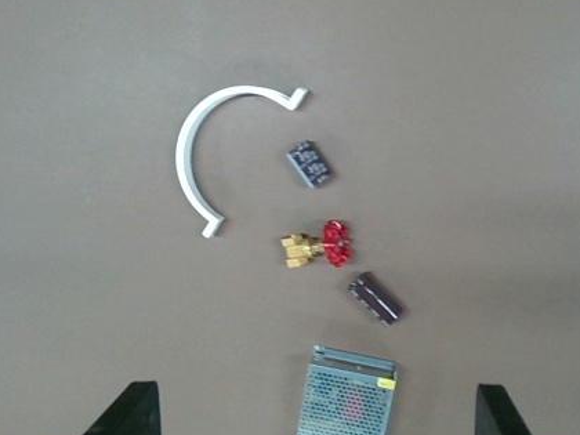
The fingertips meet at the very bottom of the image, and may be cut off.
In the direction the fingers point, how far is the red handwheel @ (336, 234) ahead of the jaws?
~413 mm
